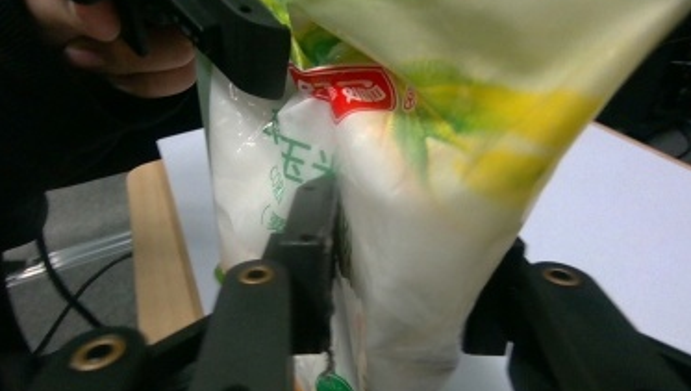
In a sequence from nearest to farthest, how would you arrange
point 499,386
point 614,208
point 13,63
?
point 13,63 < point 499,386 < point 614,208

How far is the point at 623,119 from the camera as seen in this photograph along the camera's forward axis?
153.6cm

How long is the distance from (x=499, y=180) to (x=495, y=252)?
1.4 centimetres

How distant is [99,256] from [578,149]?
135.9 centimetres

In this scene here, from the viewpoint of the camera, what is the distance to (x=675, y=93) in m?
1.59

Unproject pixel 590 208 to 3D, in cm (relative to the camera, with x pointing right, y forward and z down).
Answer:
(23.7, 38.9, 1.3)

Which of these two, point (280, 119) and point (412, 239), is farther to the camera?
point (280, 119)

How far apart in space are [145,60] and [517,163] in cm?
16.5

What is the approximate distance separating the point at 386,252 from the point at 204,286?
0.30 meters

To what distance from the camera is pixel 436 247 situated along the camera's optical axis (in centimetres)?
7.1

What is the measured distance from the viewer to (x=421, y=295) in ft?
0.25

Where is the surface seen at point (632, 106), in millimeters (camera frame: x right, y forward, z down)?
(1083, 1510, -336)

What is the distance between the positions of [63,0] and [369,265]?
5.92 inches

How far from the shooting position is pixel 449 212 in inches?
2.68

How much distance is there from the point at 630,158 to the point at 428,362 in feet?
1.58

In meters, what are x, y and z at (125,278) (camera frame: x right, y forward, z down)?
(-0.670, 1.217, 0.254)

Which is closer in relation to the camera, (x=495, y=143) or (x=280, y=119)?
(x=495, y=143)

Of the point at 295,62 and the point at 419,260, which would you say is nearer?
the point at 419,260

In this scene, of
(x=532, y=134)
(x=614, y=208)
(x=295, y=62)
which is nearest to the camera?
(x=532, y=134)

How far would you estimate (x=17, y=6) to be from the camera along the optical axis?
0.16m

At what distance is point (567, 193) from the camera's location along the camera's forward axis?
40.9cm

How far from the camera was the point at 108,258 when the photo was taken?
127.4 cm

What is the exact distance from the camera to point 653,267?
0.33 metres
